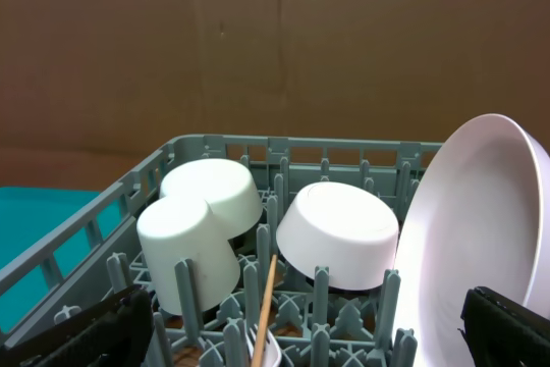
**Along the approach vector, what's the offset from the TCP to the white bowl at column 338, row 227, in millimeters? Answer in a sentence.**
Along the tool axis, the white bowl at column 338, row 227 sits beyond the tool tip by 163 millimeters.

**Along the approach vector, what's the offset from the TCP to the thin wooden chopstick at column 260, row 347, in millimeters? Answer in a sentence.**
Along the tool axis, the thin wooden chopstick at column 260, row 347 sits beyond the tool tip by 93 millimeters.

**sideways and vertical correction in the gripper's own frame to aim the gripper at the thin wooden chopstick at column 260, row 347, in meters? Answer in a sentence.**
To center the thin wooden chopstick at column 260, row 347 on the tool axis, the gripper moves 0.035 meters to the left and 0.134 meters down.

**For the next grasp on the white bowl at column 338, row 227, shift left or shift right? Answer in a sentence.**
To grasp the white bowl at column 338, row 227, the jaws have to slide right.

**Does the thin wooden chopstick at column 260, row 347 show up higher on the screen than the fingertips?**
No.

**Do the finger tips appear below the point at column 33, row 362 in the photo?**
No.

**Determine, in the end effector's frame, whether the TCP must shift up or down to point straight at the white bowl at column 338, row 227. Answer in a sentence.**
For pointing at the white bowl at column 338, row 227, the required vertical shift in gripper coordinates is down.

